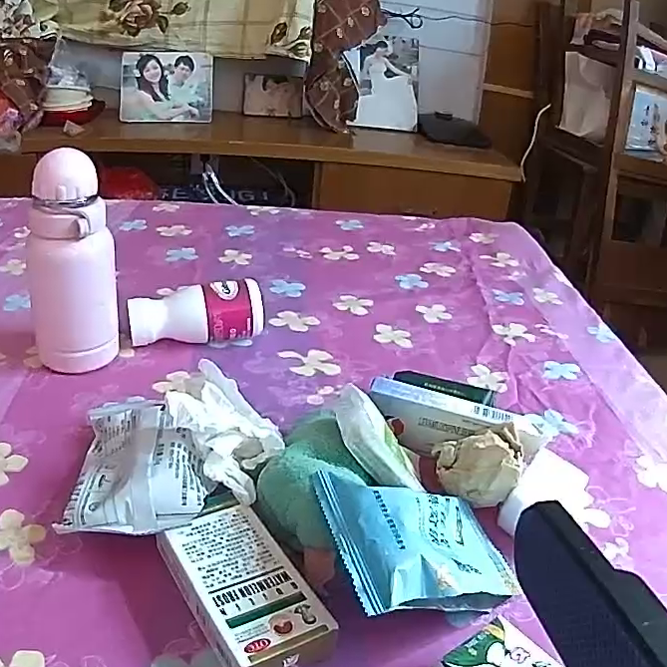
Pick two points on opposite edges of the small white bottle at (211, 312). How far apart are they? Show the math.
Actual span ≈ 11.4 cm
Opposite edges: (123, 320), (264, 308)
Apparent span = √((264 − 123)² + (320 − 308)²) = 142 px
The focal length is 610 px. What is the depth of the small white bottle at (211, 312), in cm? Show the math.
Depth = focal length × actual span ÷ apparent span = 610 × 11.4 ÷ 142 = 49.0 cm
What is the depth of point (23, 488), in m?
0.35
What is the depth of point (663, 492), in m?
0.36
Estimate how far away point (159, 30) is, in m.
1.51
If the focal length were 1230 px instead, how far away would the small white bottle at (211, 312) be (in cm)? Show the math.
Depth = focal length × actual span ÷ apparent span = 1230 × 11.4 ÷ 142 = 98.7 cm
